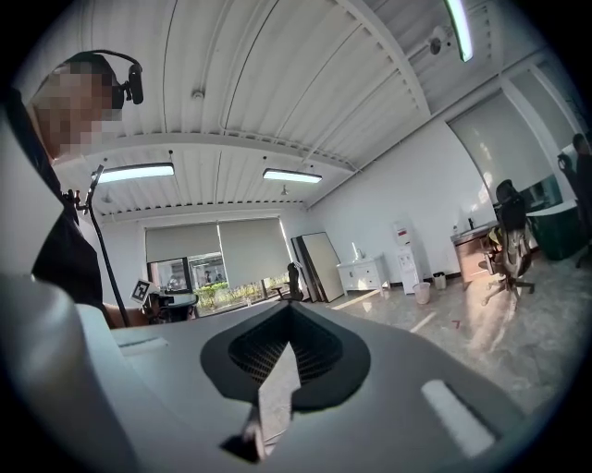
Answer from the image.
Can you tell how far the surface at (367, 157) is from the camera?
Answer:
about 9 feet
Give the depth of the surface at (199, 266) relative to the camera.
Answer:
about 10 feet
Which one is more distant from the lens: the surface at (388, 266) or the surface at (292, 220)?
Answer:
the surface at (292, 220)
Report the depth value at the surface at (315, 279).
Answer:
about 11 feet
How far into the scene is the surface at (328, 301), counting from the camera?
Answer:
about 10 feet
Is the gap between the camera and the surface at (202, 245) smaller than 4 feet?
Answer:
no
